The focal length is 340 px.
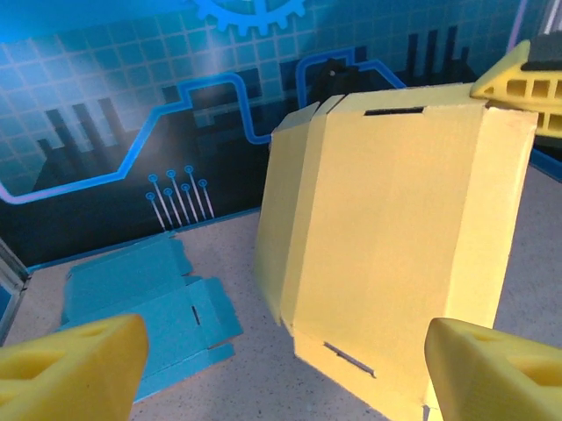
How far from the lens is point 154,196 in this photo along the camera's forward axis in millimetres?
712

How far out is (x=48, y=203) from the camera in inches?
26.04

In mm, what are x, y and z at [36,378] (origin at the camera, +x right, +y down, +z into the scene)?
(-44, 30, 61)

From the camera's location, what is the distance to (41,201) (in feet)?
2.151

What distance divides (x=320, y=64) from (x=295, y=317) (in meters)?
0.504

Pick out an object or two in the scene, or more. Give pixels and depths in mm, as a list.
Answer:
- box (395,246): 241 mm

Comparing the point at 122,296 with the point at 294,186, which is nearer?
the point at 294,186

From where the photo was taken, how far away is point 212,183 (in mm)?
732

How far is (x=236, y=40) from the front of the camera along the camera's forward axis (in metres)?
0.584

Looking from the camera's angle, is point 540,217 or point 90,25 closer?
point 90,25

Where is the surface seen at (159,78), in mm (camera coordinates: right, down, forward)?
(-210, -227, 587)

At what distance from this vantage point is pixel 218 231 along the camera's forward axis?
28.70 inches

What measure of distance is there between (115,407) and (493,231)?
21.1 centimetres

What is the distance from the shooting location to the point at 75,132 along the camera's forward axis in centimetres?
60.0

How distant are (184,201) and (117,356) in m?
0.683

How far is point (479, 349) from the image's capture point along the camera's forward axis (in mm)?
70

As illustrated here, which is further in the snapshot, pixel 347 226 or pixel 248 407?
pixel 248 407

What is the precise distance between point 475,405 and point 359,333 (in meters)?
0.197
